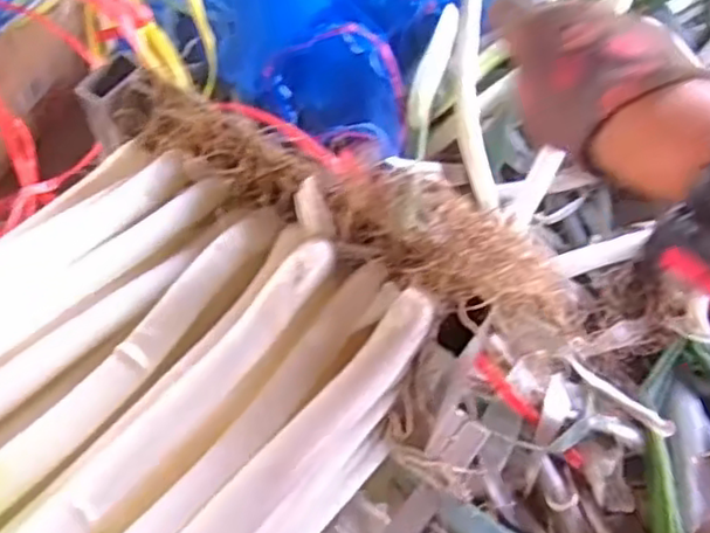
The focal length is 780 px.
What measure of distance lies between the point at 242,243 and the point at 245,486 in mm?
141

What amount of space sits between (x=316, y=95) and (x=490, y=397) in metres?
0.37

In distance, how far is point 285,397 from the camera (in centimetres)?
40.1

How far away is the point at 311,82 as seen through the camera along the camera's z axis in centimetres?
83.7

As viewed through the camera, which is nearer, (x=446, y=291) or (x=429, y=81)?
(x=446, y=291)

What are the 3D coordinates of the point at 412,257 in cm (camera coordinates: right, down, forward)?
(3.1, -0.5, 42.5)

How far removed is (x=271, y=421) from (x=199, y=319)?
2.81 inches

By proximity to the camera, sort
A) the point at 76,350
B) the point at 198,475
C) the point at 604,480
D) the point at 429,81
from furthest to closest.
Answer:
the point at 429,81 → the point at 604,480 → the point at 76,350 → the point at 198,475

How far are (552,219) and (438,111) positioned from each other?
0.17 meters

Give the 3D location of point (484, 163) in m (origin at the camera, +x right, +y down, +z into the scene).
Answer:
(0.135, -0.108, 0.816)

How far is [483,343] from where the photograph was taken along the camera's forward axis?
2.420 ft

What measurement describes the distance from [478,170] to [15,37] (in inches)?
19.36

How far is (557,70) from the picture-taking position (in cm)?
37.3

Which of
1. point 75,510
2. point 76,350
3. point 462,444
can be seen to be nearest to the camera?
point 75,510

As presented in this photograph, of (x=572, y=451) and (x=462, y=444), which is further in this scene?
(x=572, y=451)

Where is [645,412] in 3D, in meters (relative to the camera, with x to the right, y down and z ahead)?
(0.258, 0.129, 0.706)

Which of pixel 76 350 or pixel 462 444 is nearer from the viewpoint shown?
pixel 76 350

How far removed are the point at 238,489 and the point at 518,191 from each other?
1.718 feet

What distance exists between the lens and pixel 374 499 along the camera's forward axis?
2.287 feet

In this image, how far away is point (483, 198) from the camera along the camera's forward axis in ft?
2.66

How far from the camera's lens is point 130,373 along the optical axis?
1.325 feet

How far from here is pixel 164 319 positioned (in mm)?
421

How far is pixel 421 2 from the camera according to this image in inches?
34.66
